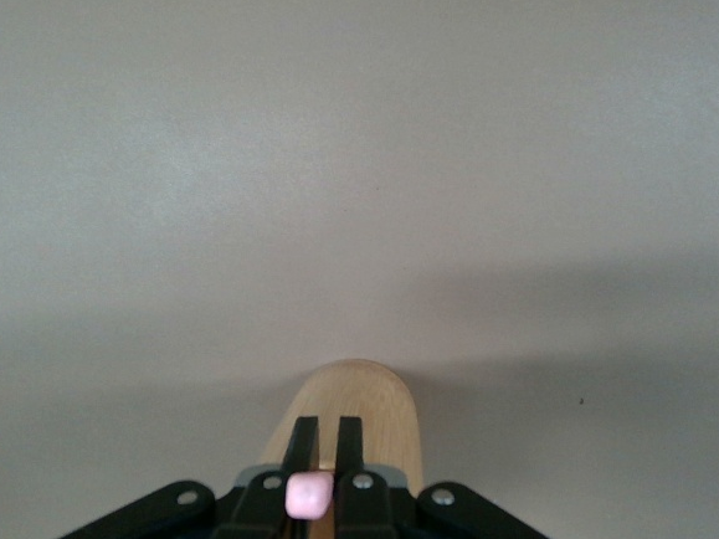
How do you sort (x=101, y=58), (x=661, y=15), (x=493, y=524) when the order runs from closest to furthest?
(x=493, y=524) → (x=661, y=15) → (x=101, y=58)

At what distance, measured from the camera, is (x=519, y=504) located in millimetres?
305

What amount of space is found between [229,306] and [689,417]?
292mm

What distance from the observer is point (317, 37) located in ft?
0.91

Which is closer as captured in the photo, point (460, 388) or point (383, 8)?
point (383, 8)

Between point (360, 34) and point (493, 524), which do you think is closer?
point (493, 524)

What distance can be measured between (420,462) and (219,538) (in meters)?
0.17

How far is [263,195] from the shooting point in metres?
0.29

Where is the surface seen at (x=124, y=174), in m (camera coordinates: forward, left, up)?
(0.296, 0.144, 0.058)

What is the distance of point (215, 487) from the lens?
1.050 feet

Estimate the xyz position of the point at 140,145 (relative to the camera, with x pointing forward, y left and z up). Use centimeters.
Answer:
(29.2, 13.3, 7.5)

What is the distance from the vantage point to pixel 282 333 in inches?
11.87

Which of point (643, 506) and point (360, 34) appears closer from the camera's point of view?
point (360, 34)

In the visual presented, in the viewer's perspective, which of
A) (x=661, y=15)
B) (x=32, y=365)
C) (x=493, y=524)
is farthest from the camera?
(x=32, y=365)

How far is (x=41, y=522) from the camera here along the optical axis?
0.33 metres

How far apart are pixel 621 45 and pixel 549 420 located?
222mm

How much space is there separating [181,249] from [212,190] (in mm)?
42

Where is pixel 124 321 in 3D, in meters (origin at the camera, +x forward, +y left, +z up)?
(0.309, 0.151, -0.033)

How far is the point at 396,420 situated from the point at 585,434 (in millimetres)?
135

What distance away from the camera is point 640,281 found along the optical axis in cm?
28.0

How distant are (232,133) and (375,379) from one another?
0.551ft

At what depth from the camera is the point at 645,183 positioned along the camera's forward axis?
10.72 inches

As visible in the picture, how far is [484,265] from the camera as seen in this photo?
0.938ft
